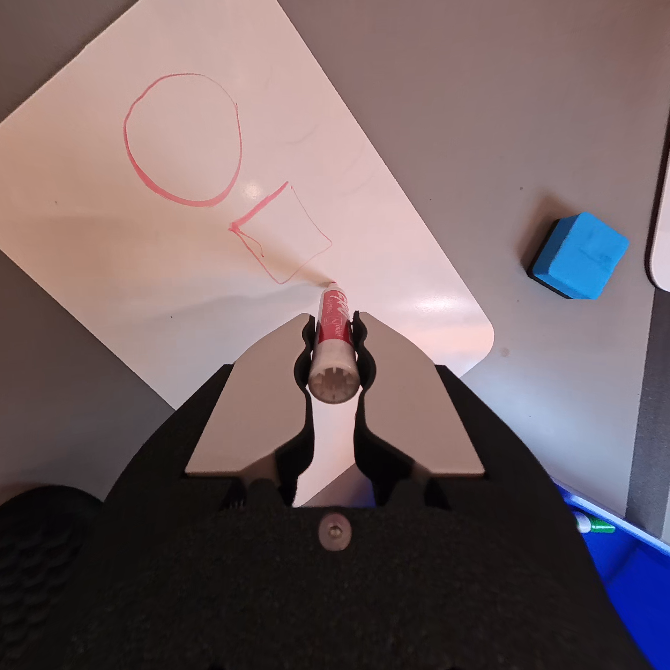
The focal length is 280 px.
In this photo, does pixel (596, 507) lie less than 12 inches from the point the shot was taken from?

yes

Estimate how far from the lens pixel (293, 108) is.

7.3 inches

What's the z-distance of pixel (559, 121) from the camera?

8.1 inches

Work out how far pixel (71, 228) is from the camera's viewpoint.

7.1 inches

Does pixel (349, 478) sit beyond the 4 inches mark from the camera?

yes

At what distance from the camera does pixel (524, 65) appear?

7.8 inches

